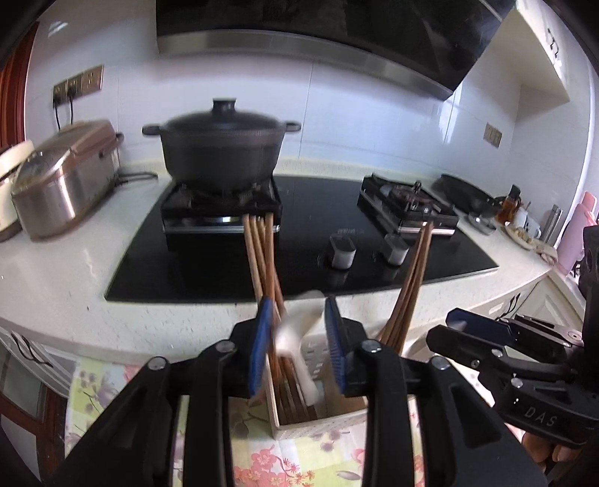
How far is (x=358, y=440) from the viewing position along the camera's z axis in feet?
0.712

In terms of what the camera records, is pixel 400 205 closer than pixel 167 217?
No

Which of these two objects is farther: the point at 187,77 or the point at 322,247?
the point at 187,77

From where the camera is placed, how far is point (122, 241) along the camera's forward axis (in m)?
0.329

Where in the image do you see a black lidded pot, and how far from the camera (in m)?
[221, 150], 0.301 m

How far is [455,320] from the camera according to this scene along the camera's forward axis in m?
0.139

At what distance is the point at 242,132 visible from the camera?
295 millimetres

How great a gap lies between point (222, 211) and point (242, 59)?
19.19 inches

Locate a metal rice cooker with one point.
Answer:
(63, 179)

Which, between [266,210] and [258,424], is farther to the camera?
[266,210]

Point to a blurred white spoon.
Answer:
[289, 341]

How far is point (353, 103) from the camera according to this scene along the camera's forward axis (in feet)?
2.059

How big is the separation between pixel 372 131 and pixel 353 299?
2.091ft

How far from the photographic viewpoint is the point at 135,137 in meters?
0.534

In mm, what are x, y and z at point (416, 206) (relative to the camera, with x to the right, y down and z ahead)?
(274, -93, 480)

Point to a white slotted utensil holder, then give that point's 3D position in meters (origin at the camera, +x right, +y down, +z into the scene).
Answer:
(319,423), at (0.016, 0.129, 0.132)

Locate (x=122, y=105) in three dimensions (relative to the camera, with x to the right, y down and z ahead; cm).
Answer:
(-54.3, -43.6, 45.6)

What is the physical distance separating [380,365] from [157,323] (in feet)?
0.837

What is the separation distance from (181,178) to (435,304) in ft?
1.517

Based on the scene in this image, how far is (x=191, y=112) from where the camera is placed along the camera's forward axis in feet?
1.791

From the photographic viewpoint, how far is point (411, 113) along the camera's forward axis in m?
0.669

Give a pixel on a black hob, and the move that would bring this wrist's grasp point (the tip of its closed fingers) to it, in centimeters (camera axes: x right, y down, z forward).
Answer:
(299,240), offset (0.3, -4.6, 26.8)
